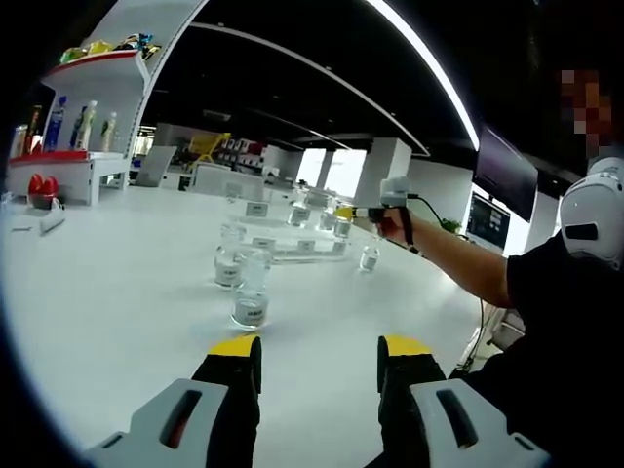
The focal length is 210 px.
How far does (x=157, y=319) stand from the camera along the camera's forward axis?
16.6 cm

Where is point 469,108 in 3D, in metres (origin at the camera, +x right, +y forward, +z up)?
(2.103, 1.858, 1.793)

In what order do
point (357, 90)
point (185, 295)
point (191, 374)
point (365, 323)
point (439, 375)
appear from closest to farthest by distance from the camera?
point (439, 375) < point (191, 374) < point (185, 295) < point (365, 323) < point (357, 90)

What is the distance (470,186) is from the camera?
3.79 meters

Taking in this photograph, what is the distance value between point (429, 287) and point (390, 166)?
4.18 m

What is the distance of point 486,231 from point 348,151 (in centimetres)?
480.6

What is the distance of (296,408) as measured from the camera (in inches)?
5.19

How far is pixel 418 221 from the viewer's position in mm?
437

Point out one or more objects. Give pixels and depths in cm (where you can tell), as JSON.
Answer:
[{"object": "white table", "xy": [118, 293]}, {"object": "rack", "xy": [293, 247], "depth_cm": 45.4}, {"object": "lone bottle", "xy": [370, 257], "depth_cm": 53.2}]

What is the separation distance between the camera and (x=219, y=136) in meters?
2.19

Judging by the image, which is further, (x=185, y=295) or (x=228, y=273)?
(x=228, y=273)

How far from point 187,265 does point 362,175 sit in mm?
4826

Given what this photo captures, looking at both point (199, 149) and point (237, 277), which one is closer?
point (237, 277)

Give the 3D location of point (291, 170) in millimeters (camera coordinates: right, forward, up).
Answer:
(-763, 5467, 1860)

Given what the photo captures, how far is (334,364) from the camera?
7.81 inches

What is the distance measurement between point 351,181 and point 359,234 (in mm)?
4308

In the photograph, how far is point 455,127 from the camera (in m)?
2.72

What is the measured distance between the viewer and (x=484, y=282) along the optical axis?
13.06 inches
